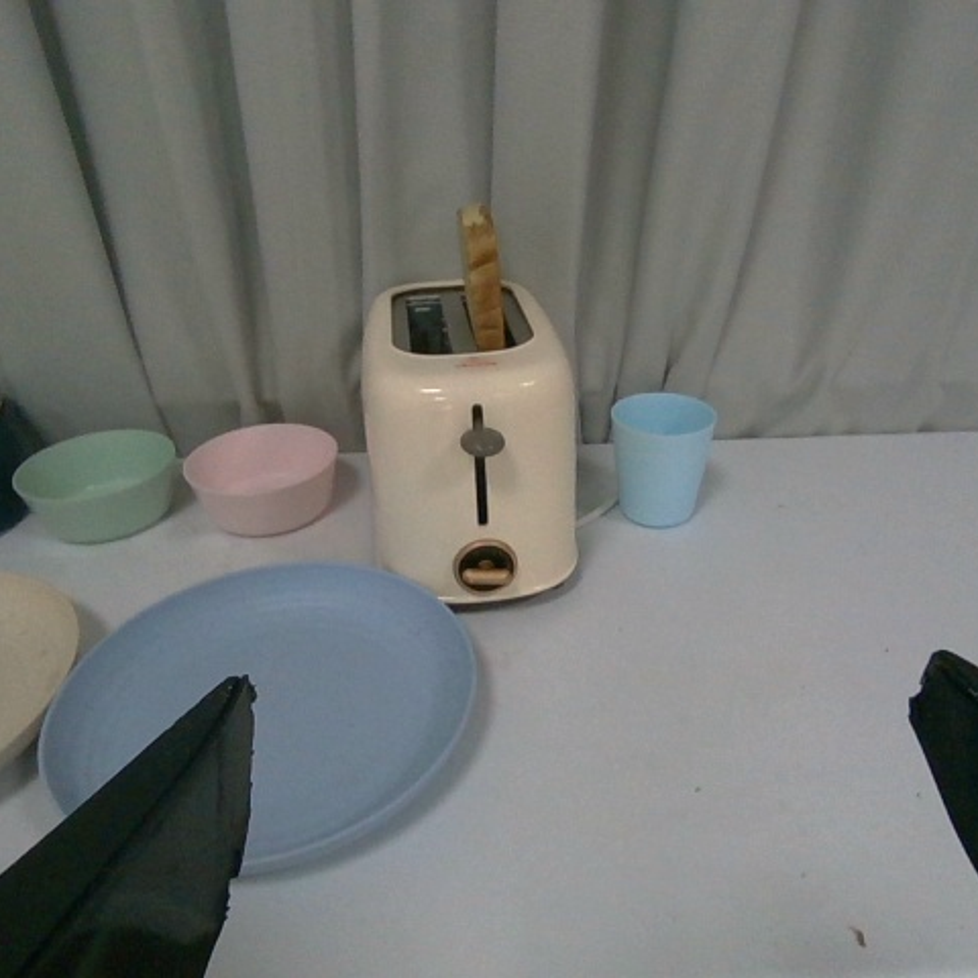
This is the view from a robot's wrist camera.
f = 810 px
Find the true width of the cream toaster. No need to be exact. approx. 127mm
